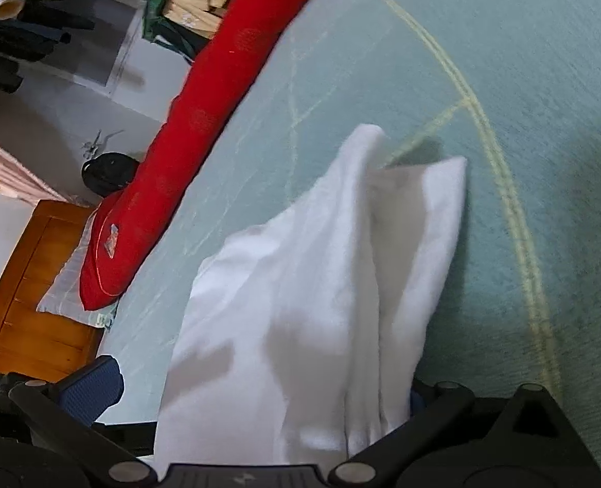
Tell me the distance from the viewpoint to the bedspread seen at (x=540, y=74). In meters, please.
0.14 m.
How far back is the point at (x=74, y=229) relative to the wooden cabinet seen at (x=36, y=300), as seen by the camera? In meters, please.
0.28 m.
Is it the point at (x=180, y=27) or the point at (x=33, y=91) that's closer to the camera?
The point at (x=180, y=27).
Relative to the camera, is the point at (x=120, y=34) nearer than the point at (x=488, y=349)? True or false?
False.
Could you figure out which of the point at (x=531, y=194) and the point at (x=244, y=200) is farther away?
The point at (x=244, y=200).
